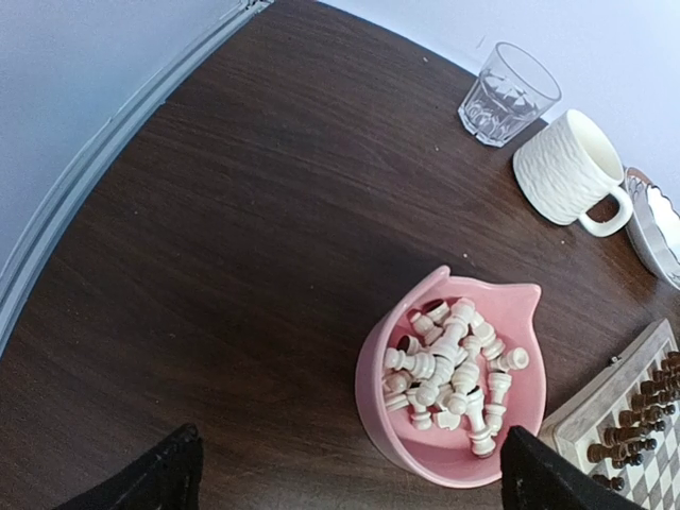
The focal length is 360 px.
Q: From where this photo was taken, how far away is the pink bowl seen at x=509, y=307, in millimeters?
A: 221 millimeters.
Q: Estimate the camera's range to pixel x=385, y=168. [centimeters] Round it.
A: 29 centimeters.
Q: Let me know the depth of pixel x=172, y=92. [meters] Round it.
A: 0.25 meters.
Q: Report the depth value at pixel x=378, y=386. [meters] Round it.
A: 0.17 meters.
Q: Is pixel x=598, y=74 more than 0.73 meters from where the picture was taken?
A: No.
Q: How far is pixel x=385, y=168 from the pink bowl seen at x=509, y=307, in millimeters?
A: 149 millimeters.
